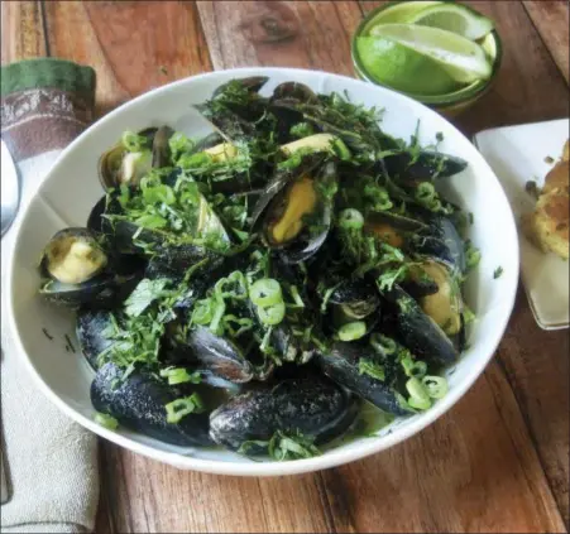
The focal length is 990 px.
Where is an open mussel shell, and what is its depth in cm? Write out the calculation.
Location: (285, 412)
Edge pixels: (210, 423), (357, 402)
Span in the image = √((357 − 210)² + (423 − 402)²) = 148 px
Real span ≈ 5.9 cm
Distance = focal length × real span ÷ span in the image = 990 × 5.9 ÷ 148 = 39.5 cm
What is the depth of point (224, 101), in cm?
43.8
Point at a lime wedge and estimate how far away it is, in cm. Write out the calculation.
Location: (435, 51)
Edge pixels: (370, 30), (491, 70)
Span in the image = √((491 − 370)² + (70 − 30)²) = 127 px
Real span ≈ 6.7 cm
Distance = focal length × real span ÷ span in the image = 990 × 6.7 ÷ 127 = 52.2 cm
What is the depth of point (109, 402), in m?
0.40
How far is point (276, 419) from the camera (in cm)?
38.7
